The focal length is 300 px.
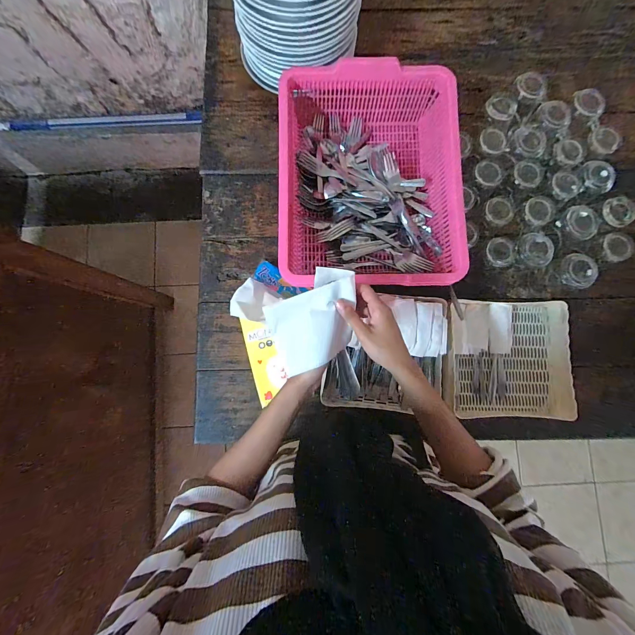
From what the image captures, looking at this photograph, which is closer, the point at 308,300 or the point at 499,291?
the point at 308,300

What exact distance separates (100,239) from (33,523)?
1.096 meters

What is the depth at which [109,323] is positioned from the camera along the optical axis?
907 millimetres

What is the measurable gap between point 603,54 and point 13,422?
143.8 centimetres

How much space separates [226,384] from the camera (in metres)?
0.591

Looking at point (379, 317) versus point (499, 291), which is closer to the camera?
point (379, 317)

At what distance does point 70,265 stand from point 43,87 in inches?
32.09

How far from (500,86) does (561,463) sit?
1332mm

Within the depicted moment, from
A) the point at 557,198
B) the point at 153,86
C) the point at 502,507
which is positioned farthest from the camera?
the point at 153,86

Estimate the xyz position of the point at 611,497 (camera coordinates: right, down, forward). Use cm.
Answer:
(114.8, 70.3, 118.5)

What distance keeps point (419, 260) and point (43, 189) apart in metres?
1.642

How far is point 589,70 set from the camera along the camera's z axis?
0.673 meters

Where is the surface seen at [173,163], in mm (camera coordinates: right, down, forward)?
(-649, -694, 1368)

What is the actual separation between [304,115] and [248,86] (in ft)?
0.557

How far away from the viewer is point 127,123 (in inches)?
47.87

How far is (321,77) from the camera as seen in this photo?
54.7 cm

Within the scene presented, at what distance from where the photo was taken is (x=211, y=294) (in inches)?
24.06

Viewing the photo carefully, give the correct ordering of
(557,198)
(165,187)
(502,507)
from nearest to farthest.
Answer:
(502,507) < (557,198) < (165,187)

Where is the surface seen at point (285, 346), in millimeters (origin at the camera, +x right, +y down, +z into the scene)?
(-40, 36, 381)

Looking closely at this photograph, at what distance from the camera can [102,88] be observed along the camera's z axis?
1.083 meters

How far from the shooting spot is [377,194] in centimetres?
57.1

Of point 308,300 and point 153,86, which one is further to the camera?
point 153,86

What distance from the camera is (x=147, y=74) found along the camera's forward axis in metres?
1.024
